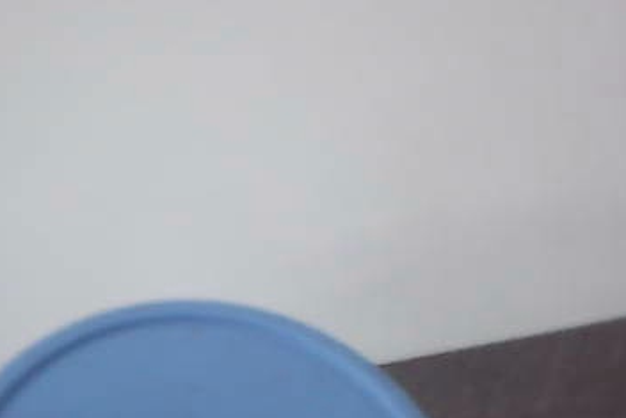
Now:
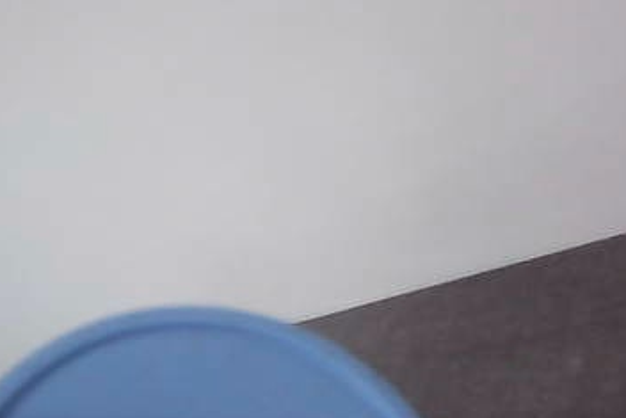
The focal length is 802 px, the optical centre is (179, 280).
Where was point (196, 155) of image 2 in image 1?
[156, 231]
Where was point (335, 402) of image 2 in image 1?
moved
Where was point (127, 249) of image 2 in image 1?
[85, 312]
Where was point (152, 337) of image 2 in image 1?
moved
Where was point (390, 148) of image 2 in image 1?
[334, 240]
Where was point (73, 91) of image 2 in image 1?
[44, 164]
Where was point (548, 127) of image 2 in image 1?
[474, 233]
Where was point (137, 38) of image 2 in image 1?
[107, 122]
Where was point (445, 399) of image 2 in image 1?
out of view
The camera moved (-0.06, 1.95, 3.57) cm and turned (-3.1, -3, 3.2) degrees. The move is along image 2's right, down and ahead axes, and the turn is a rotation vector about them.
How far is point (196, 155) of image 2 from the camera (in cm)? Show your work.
Same point in image 1: (156, 231)
Lens distortion: small
Corrected for the turn = (156, 231) rotated by (3.1, 3, -3.2) degrees = (194, 187)
Parallax in y = 187 - 155 = 32 px
Pixels from centre = 187 - 280 = -93 px
Depth = (focal length * move down - pixels from centre * move ahead) / parallax = (802 * 1.95 - (-93) * 3.57) / 32 = (1563.9 - (-332.01)) / 32 = 1895.91 / 32 = 59.2 cm
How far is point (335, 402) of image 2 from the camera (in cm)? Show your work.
Same point in image 1: it moved, so can't triangulate
Estimated depth ≈ 9.3 cm
